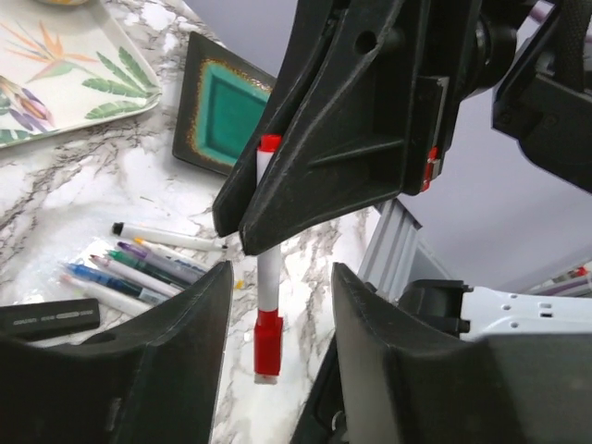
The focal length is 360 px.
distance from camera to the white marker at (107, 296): 0.286 meters
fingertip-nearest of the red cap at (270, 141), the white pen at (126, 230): The red cap
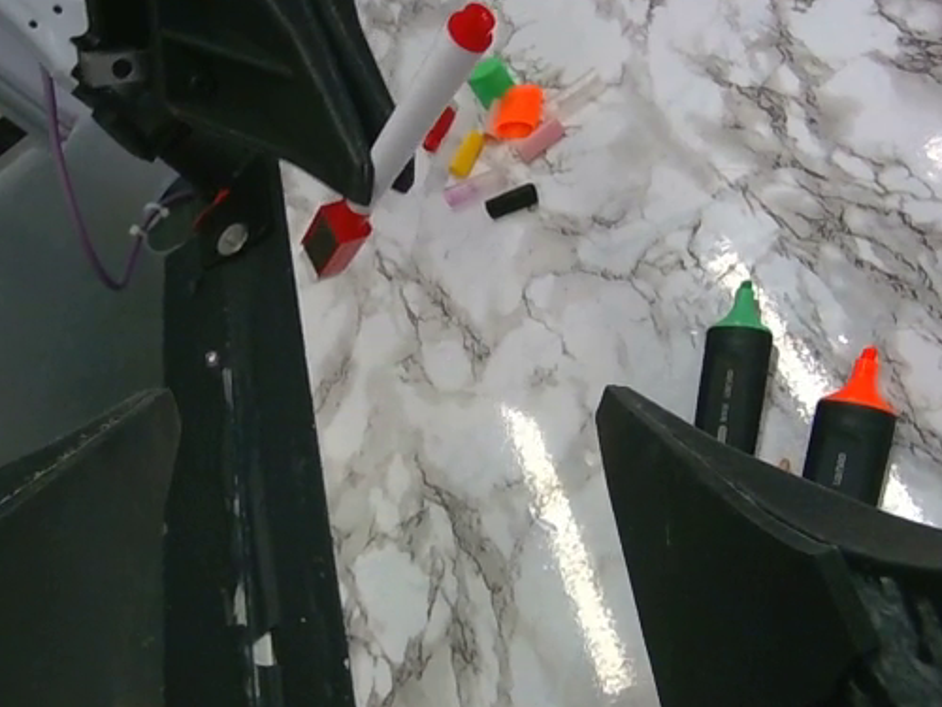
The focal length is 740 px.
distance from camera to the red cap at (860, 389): 0.287 meters
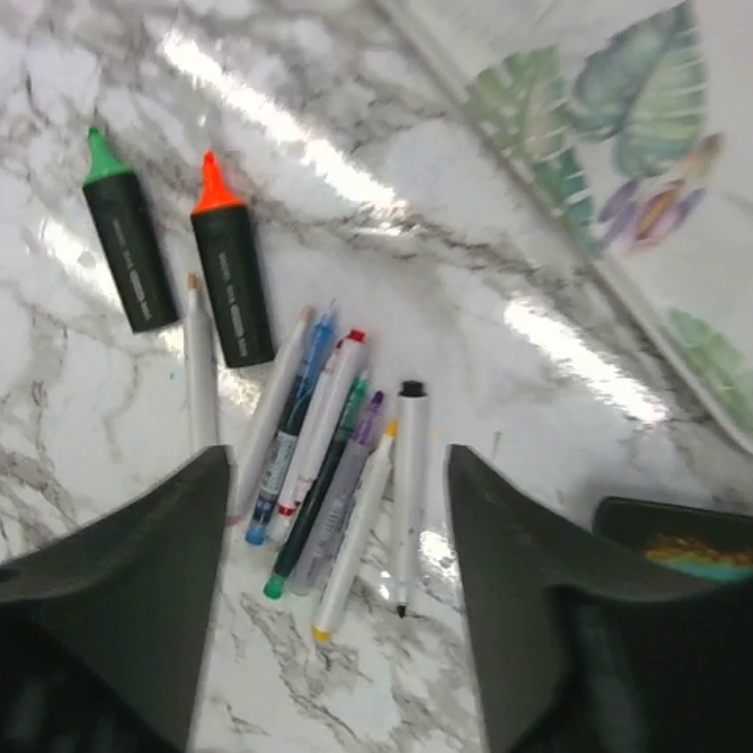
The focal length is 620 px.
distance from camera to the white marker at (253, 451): 0.290 meters
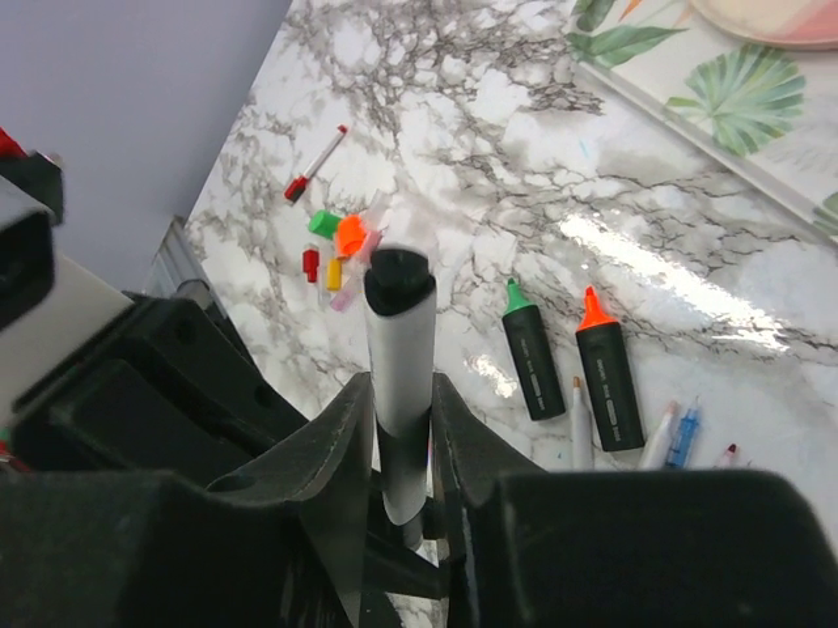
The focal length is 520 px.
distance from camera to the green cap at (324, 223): 0.497 meters
